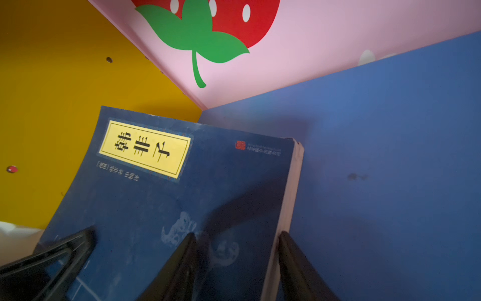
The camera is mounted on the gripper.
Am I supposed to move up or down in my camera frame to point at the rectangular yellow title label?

Up

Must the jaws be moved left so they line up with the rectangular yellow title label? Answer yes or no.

Yes

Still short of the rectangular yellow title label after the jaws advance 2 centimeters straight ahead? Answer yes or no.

Yes

